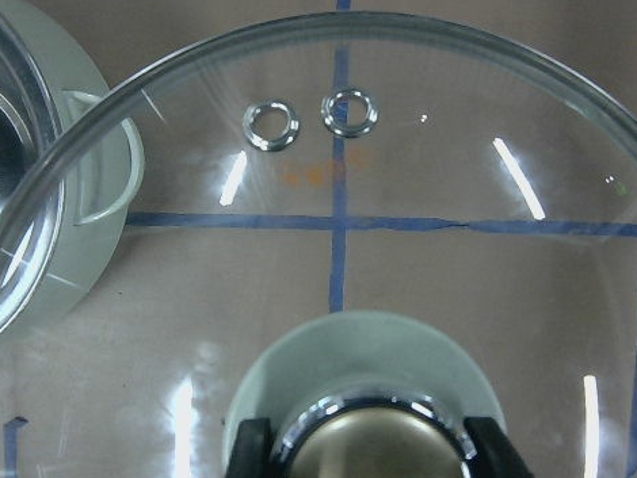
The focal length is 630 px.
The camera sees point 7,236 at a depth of 185 mm.
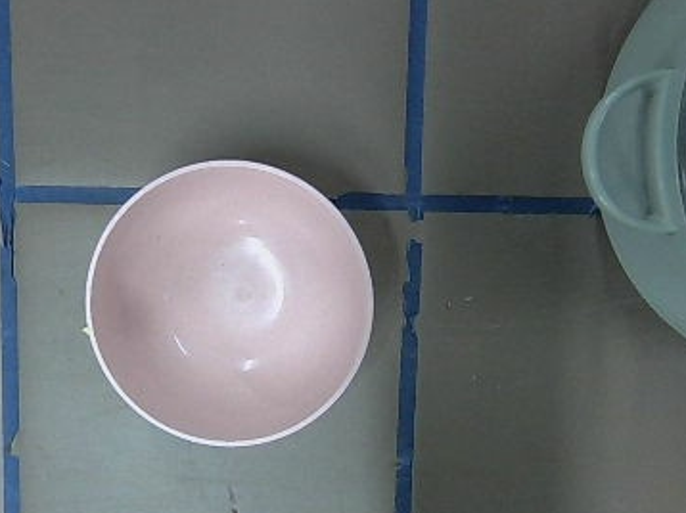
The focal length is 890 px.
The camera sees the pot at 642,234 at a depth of 442 mm.
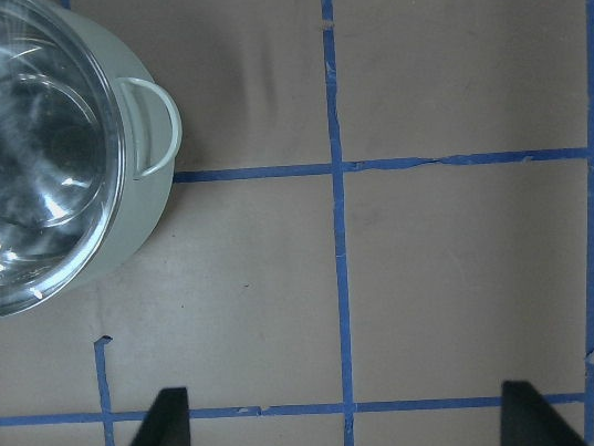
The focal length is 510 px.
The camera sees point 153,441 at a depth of 118 mm.
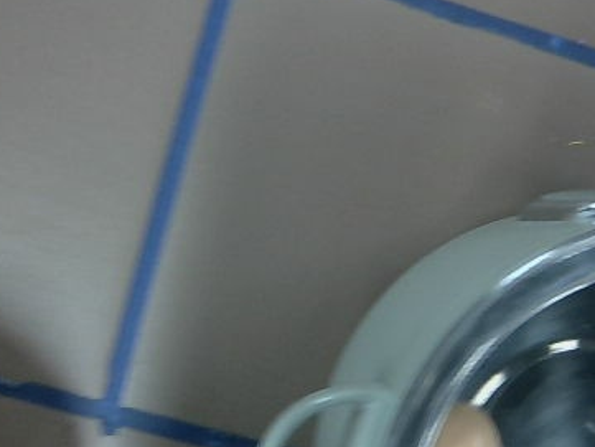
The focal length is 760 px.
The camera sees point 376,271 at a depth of 410 mm.
